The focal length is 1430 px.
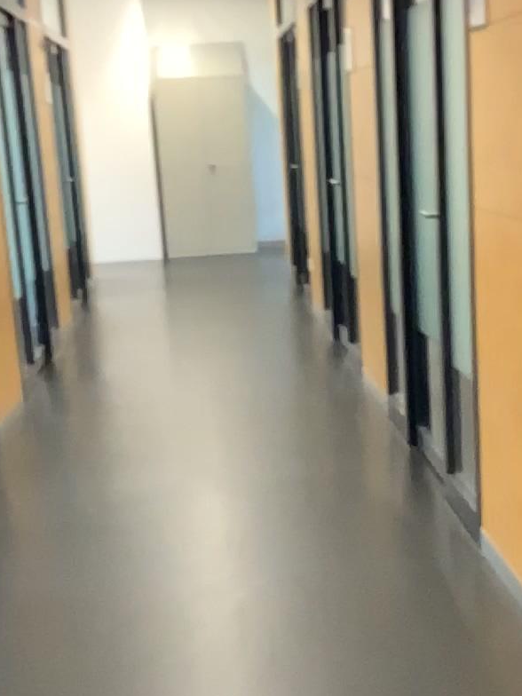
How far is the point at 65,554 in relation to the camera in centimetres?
472

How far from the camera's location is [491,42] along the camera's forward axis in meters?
3.67

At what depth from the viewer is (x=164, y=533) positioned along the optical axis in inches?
191

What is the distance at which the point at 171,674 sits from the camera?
3603mm

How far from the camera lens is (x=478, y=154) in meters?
3.82

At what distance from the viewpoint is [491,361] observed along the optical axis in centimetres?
387
